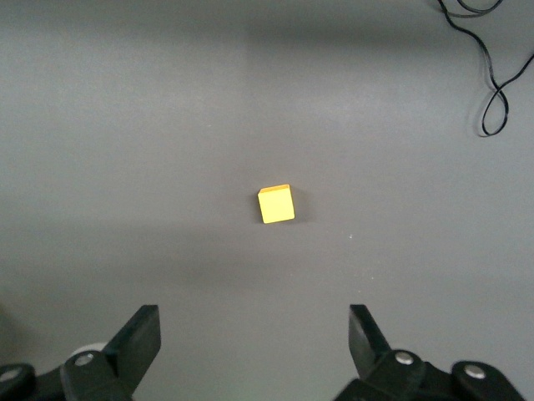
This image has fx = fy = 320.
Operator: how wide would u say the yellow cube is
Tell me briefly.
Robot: Something like 5.1 centimetres.
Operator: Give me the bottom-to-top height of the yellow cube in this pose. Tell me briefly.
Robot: It stands 5.3 centimetres high.
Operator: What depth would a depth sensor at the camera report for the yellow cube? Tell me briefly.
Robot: 51.0 centimetres, roughly.
